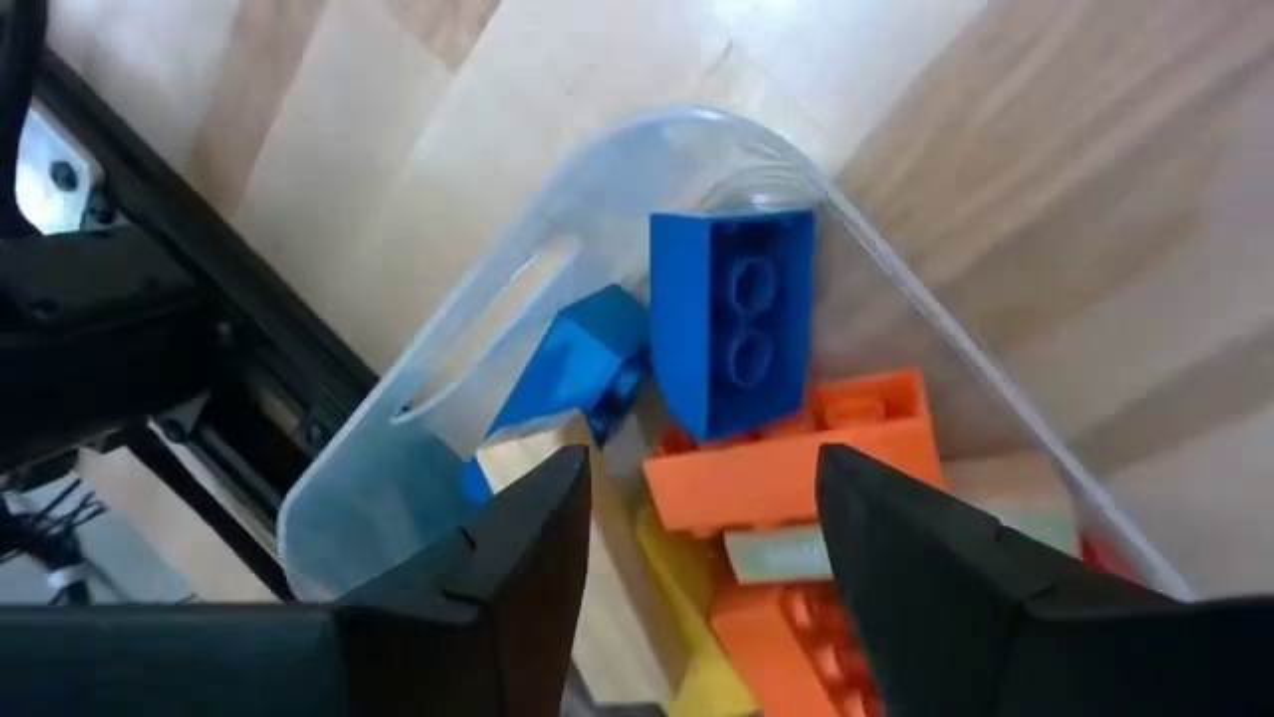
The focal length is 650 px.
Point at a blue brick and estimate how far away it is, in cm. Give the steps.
Pixel: (731, 317)
Endpoints: (732, 212), (732, 437)
Span in pixels = 437 - 212 = 225 px
Real span ~ 4.8 cm
Depth = focal length * real span / span in pixels = 650 * 4.8 / 225 = 13.9 cm
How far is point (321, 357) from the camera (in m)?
0.215
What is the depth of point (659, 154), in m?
0.163
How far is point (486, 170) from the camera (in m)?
0.182
